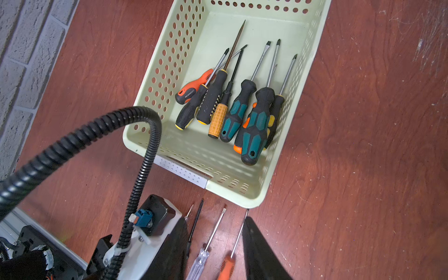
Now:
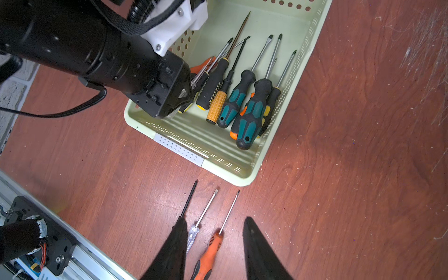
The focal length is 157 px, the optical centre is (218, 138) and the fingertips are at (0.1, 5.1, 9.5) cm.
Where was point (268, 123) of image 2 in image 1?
[274, 133]
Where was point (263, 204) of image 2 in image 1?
[276, 221]
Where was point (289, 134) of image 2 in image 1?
[298, 143]
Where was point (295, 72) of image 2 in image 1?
[299, 79]
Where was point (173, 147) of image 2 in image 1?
[174, 168]
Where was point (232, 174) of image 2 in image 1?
[240, 195]
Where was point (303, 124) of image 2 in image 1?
[312, 132]
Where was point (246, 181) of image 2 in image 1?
[255, 202]
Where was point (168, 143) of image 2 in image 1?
[169, 165]
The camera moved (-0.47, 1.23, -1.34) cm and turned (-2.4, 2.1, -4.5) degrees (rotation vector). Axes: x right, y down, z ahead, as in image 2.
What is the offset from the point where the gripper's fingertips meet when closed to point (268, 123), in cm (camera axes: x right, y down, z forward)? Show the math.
Same point in image 1: (274, 133)
Lens distortion: small
Corrected for the turn = (274, 133) rotated by (2.4, -2.1, 4.5) degrees = (268, 131)
Disparity in y = 131 - 123 = 8 px, too small to triangulate
Depth: about 25.0 cm
Right of the camera: about 8.0 cm
Down from the camera: about -2.2 cm
From the fingertips = (right, down, depth) - fingertips = (8.0, -2.2, 25.0) - (0.1, 5.1, 9.5) = (7.9, -7.3, 15.5) cm
Between the fingers? no
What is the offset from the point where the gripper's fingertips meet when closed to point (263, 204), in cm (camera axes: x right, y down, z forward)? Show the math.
Same point in image 1: (276, 221)
Lens distortion: small
Corrected for the turn = (276, 221) rotated by (2.4, -2.1, 4.5) degrees = (262, 216)
Disparity in y = 216 - 204 = 12 px
Pixels from centre = 216 - 138 = 78 px
Depth = (focal length * move down - pixels from centre * move ahead) / disparity = (157 * 1.23 - 78 * (-1.34)) / 12 = (193.11 - (-104.52)) / 12 = 297.63 / 12 = 24.8 cm
Right of the camera: about 7.1 cm
Down from the camera: about 9.7 cm
From the fingertips = (right, down, depth) - fingertips = (7.1, 9.7, 24.8) - (0.1, 5.1, 9.5) = (7.0, 4.6, 15.3) cm
Between the fingers? no
